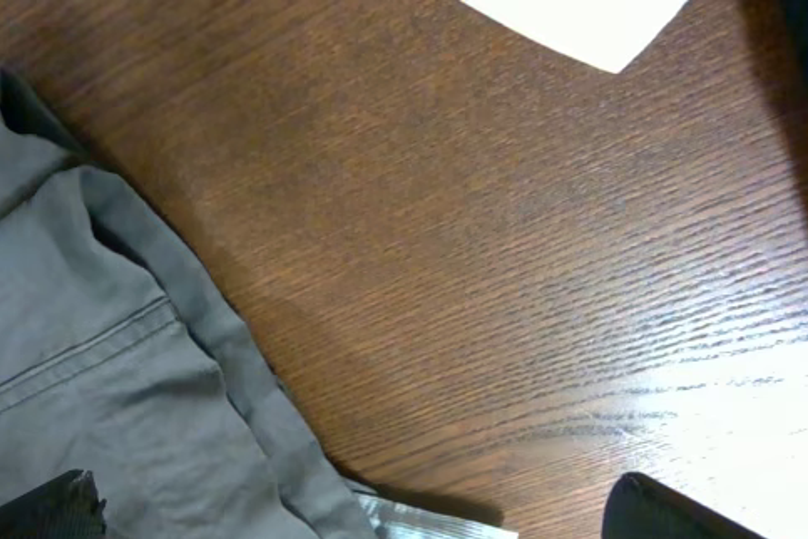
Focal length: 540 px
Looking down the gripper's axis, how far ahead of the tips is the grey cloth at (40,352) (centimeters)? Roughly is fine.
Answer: ~11 cm
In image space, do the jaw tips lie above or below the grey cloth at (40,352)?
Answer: below
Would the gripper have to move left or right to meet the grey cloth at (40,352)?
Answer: left
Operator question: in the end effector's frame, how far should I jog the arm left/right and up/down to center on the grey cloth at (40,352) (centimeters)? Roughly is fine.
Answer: 12 cm to the left and 3 cm down
